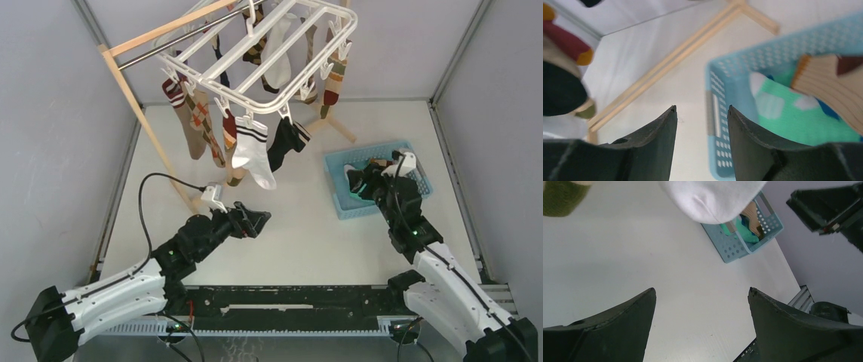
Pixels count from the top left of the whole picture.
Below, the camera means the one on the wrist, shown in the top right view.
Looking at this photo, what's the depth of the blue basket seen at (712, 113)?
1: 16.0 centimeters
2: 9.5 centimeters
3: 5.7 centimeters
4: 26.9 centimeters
4: 26.9 centimeters
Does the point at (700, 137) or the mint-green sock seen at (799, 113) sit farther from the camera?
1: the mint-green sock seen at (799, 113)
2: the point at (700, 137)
2: the point at (700, 137)
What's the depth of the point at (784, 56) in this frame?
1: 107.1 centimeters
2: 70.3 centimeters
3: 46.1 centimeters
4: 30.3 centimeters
4: 30.3 centimeters
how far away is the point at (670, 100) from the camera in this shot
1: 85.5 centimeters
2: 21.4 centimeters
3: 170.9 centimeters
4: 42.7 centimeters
4: 42.7 centimeters
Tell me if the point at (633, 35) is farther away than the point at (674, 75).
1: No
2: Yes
2: Yes
